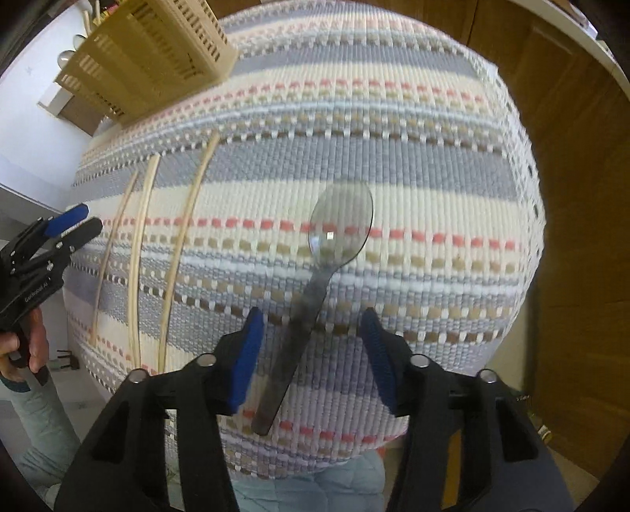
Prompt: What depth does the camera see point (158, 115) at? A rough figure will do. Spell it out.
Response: eight inches

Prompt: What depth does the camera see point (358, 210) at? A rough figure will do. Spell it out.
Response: six inches

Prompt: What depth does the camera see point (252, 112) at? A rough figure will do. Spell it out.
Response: seven inches

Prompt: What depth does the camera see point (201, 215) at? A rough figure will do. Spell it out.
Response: six inches

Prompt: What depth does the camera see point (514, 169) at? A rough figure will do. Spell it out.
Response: five inches

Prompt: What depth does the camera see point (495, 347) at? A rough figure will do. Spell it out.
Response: four inches

